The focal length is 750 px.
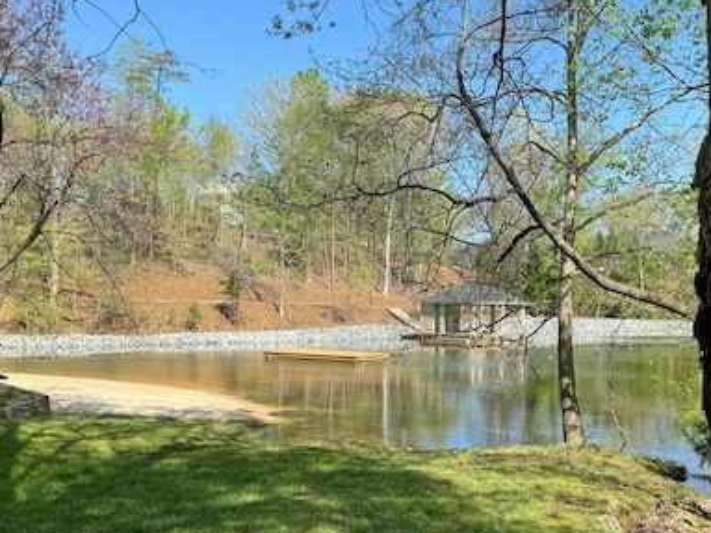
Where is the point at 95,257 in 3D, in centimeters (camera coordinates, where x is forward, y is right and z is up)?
(898, -304, 10)

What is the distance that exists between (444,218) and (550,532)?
3.07 m

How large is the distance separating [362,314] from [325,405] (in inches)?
1021

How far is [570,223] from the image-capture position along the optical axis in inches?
332

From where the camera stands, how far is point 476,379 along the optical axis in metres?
20.4

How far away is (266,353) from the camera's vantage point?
1026 inches

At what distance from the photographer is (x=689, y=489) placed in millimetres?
7041

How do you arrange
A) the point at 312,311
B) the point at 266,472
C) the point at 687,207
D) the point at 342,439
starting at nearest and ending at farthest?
the point at 266,472 → the point at 687,207 → the point at 342,439 → the point at 312,311

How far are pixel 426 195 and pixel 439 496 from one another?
3.41 meters

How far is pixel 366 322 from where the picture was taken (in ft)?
134

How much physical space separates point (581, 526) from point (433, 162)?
3154 mm

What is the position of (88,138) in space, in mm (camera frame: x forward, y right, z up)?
(8366, -2882, 1370)

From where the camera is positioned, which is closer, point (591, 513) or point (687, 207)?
point (591, 513)

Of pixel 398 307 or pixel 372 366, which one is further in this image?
pixel 398 307

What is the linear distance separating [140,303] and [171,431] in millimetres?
26799

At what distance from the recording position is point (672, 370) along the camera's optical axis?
20.6 metres

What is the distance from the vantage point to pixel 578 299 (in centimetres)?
1307

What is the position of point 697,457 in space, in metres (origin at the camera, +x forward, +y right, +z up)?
(10.70, 5.02, -2.81)

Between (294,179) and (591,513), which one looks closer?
(591,513)

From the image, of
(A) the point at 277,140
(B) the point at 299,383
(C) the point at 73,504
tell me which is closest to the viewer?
(C) the point at 73,504

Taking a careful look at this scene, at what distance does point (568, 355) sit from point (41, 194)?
6.41 metres

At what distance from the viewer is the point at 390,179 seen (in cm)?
674

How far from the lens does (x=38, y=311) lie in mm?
29239
